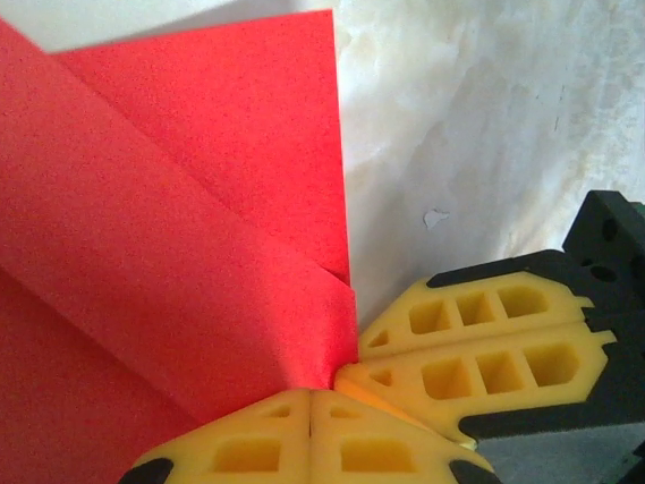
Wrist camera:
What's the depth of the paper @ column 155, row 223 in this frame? Maybe 2.7 inches.
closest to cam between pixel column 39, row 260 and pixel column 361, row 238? Pixel column 39, row 260, I think.
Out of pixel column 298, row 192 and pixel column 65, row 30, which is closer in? Pixel column 65, row 30, by the look of it.
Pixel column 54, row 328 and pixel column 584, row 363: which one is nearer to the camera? Pixel column 54, row 328 is closer to the camera.
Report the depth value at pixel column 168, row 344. Depth: 2.9 inches.
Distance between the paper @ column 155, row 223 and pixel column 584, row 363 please Approximately 3.6 inches.
